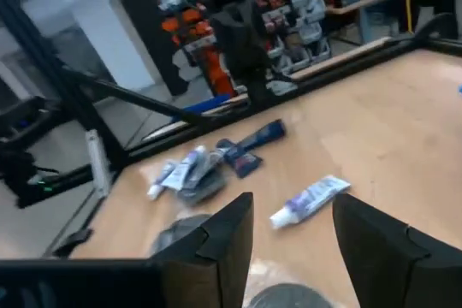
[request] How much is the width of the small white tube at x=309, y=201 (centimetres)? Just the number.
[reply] 2.6
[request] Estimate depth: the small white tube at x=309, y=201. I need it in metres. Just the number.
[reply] 0.307
